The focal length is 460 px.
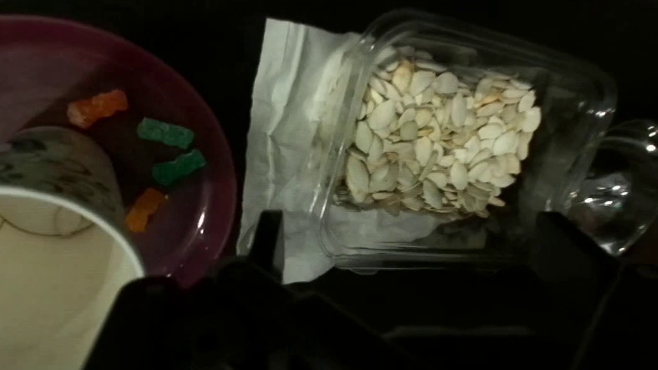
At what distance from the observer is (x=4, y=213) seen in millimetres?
235

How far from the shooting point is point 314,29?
0.837 feet

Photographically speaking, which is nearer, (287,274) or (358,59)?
(358,59)

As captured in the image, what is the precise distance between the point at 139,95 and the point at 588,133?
295mm

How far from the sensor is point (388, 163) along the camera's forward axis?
0.954ft

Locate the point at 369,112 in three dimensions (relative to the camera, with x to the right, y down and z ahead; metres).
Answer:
(0.024, -0.044, 0.276)

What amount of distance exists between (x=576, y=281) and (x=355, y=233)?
0.181 meters

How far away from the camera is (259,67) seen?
0.254m

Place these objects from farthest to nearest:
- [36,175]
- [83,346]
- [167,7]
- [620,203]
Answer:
1. [620,203]
2. [167,7]
3. [83,346]
4. [36,175]

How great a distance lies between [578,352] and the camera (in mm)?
81

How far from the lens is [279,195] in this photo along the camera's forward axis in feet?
0.941

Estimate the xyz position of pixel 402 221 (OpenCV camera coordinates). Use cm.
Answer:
(5.0, 2.5, 31.5)

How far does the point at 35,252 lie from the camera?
236mm

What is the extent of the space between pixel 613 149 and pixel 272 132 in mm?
285

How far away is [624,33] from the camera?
0.356 m

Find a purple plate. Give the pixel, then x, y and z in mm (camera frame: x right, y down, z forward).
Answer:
[164, 77], at (-85, -56, 238)

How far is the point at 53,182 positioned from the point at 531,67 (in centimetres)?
28.7

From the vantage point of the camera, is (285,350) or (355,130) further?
(355,130)
